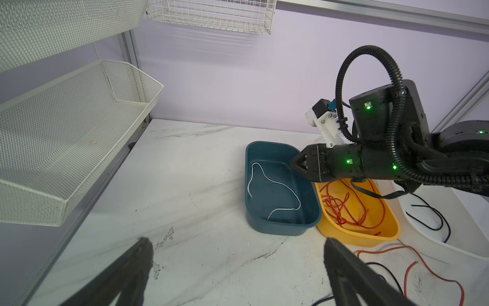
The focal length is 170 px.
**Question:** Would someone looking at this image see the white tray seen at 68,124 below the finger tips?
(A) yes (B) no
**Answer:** B

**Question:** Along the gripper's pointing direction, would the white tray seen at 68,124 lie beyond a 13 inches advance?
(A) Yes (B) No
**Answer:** B

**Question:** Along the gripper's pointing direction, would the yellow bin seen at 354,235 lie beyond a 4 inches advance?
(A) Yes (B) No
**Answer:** A

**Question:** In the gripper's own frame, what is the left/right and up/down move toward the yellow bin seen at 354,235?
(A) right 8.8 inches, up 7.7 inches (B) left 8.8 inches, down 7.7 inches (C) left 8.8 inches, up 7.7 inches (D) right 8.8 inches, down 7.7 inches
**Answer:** D

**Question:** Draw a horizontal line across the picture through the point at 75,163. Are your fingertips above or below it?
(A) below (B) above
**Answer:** A

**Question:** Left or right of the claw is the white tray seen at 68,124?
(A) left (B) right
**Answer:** A

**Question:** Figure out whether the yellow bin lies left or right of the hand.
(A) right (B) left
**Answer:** A

